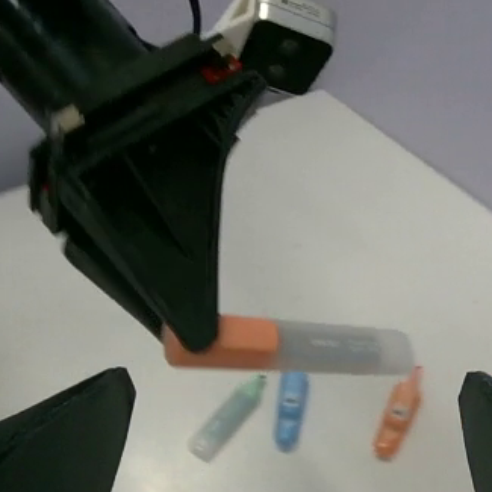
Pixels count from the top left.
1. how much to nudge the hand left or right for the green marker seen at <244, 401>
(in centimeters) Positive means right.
-6.6
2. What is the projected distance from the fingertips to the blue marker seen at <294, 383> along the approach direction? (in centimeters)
24.1
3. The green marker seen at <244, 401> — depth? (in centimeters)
58.1
